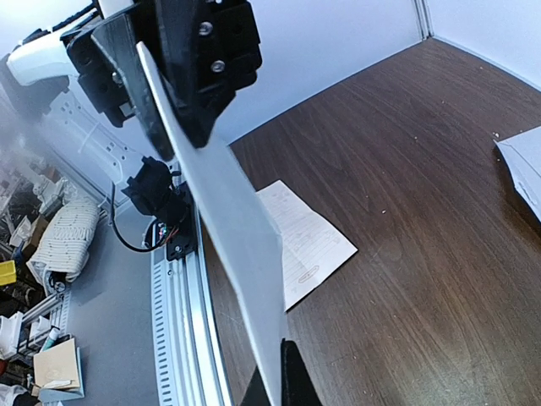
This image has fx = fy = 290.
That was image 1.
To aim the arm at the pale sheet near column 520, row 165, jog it 35.5 centimetres to the right and 1.1 centimetres up.
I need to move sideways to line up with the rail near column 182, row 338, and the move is 14.5 centimetres to the left.
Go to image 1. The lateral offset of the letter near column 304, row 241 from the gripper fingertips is 3.9 centimetres to the right.
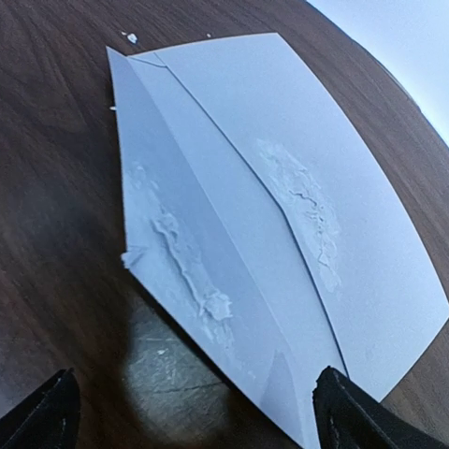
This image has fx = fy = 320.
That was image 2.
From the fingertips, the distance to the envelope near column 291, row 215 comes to 9.0 centimetres.
